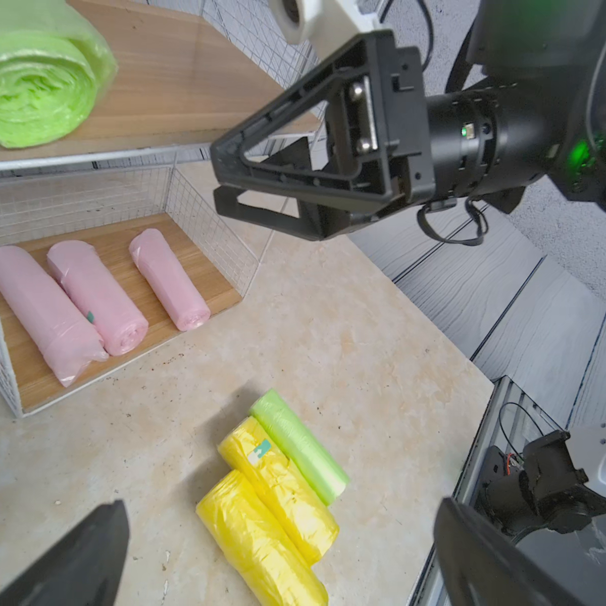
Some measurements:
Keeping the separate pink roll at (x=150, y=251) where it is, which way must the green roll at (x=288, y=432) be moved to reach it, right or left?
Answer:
Left.
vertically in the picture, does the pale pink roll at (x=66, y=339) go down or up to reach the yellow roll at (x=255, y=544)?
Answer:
Down.
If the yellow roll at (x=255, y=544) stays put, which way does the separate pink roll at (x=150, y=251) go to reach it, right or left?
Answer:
Right.
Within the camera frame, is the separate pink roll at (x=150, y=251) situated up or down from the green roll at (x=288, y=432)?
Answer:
Up.
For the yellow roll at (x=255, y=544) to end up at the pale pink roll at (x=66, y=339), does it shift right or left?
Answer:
Left.
